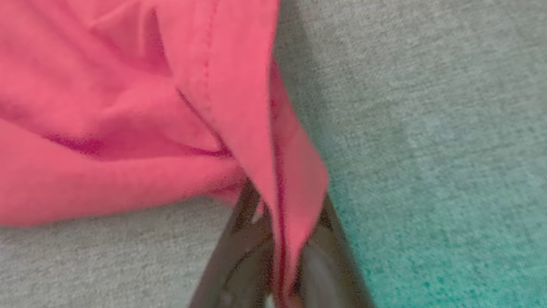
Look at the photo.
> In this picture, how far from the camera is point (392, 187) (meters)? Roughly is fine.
0.10 m
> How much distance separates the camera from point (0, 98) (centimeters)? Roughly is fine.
14 cm
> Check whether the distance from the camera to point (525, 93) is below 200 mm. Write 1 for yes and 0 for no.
1
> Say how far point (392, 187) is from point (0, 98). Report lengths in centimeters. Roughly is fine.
12 cm
